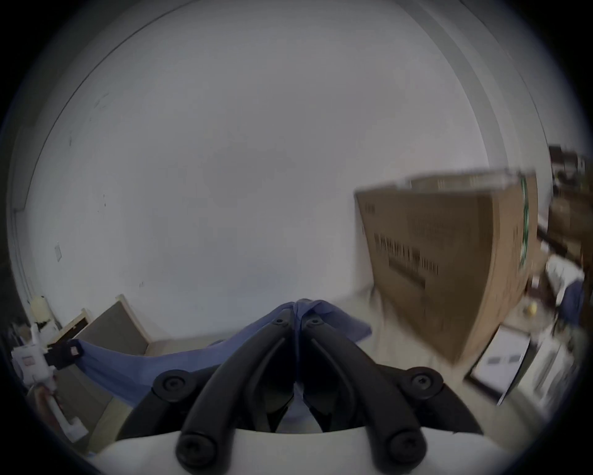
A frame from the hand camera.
(1) the depth at the surface at column 381, row 224? Use cm. Return JSON.
Solution: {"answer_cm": 60.8}
(2) the depth at the surface at column 227, row 141? Use cm. Return JSON.
Solution: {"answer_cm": 65.0}
(3) the depth at the surface at column 340, row 274? Use cm. Return JSON.
Solution: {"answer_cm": 81.9}
(4) the depth at the surface at column 390, row 304? Use cm. Return JSON.
Solution: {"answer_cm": 65.7}
(5) the depth at the surface at column 158, row 275? Use cm. Return JSON.
Solution: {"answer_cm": 75.6}
(6) the depth at the surface at column 194, row 143? Use cm. Return JSON.
Solution: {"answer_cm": 63.6}
(7) Tell me the distance from the viewpoint to the surface at column 364, row 93. Use cm. Return JSON.
Solution: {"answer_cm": 63.3}
(8) how far between the surface at column 340, row 274 and the surface at column 227, row 141
Use cm. Return JSON.
Solution: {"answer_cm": 80.2}
